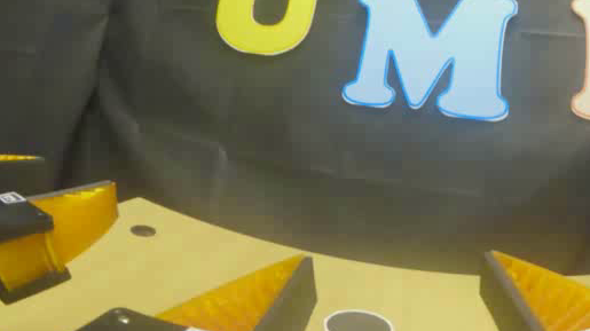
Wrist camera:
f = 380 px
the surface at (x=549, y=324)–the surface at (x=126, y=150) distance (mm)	1091
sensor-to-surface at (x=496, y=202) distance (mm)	664
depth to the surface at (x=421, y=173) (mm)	721
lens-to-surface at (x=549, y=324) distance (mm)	81
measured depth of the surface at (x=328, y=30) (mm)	765
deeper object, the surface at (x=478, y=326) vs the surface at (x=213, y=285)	surface at (x=213, y=285)
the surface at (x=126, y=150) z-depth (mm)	1009
